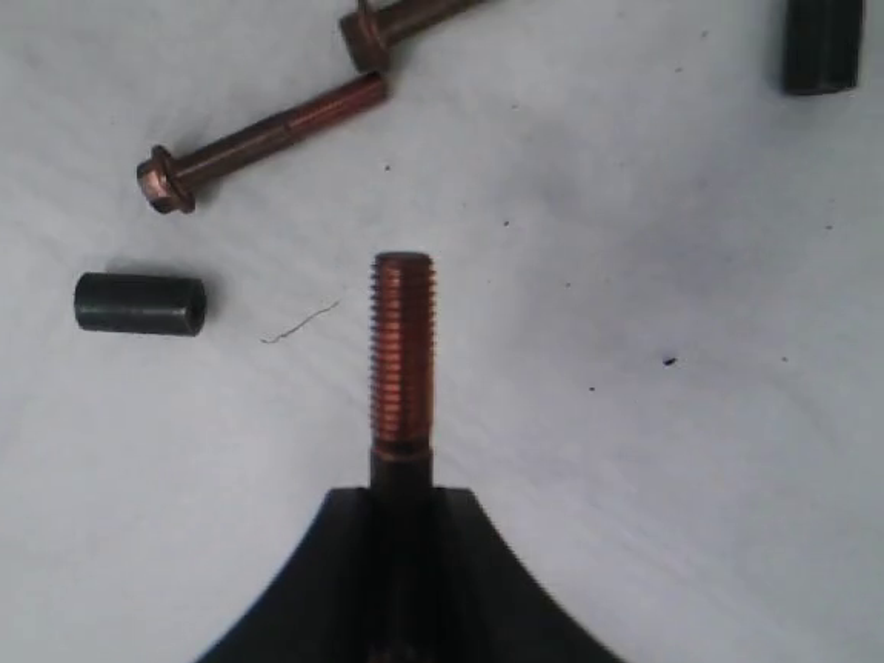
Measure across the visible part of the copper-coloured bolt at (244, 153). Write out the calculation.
Real span ≈ 5.8 cm
Opposite edges: (142, 189), (346, 119)
Span in pixels = sqrt((346 - 142)^2 + (189 - 119)^2) = 216 px
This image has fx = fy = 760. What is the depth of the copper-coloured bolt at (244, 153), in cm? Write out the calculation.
Distance from the camera = focal length * real span / span in pixels = 760 * 5.8 / 216 = 20.4 cm
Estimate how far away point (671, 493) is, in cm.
23.2
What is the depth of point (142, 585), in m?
0.246
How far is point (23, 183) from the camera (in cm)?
22.1
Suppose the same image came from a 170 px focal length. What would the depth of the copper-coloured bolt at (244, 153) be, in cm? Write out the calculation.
Distance from the camera = focal length * real span / span in pixels = 170 * 5.8 / 216 = 4.6 cm
